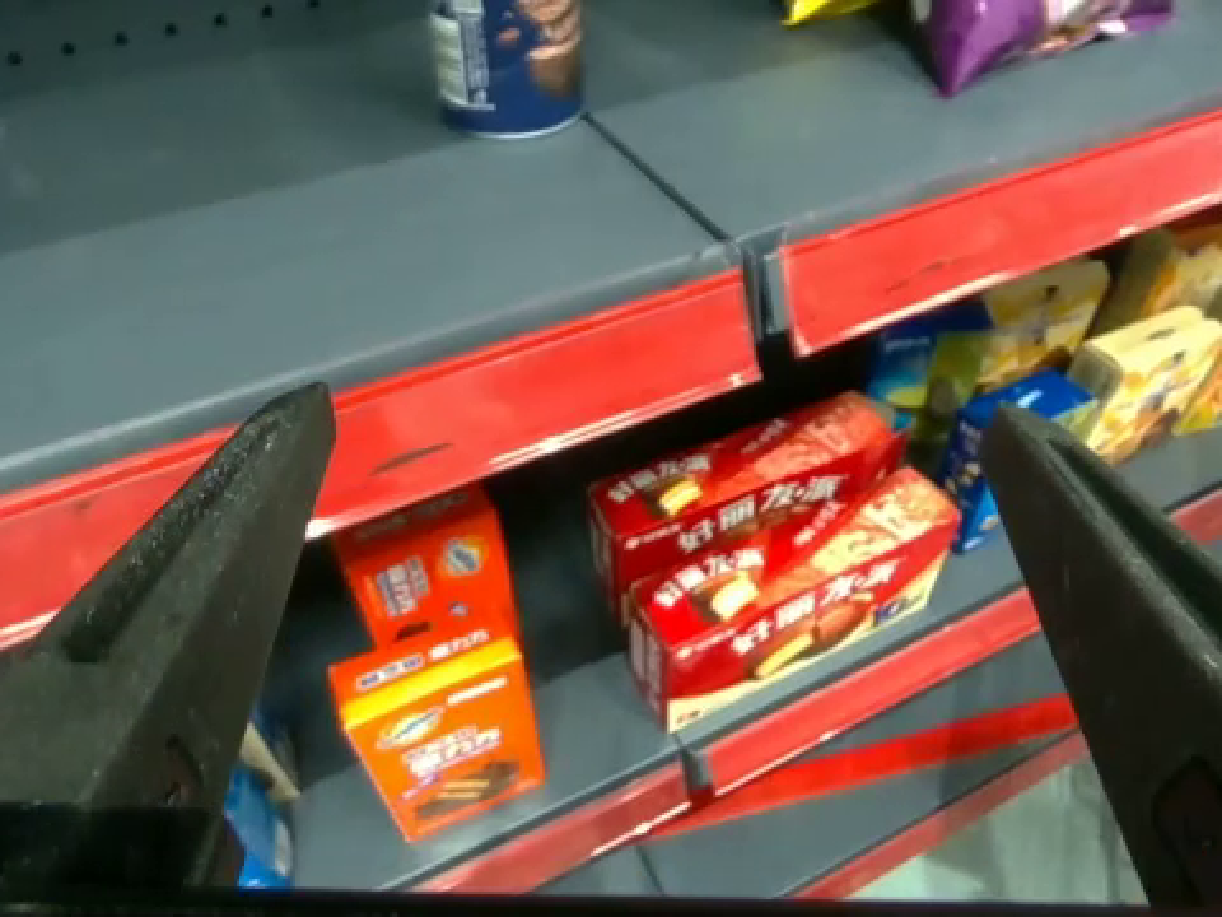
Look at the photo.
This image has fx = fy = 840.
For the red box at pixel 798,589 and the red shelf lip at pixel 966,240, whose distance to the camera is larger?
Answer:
red box
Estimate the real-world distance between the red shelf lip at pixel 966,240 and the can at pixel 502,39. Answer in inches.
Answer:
7.7
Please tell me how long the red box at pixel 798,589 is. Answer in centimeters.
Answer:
25.0
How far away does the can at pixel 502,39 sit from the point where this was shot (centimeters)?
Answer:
32.7
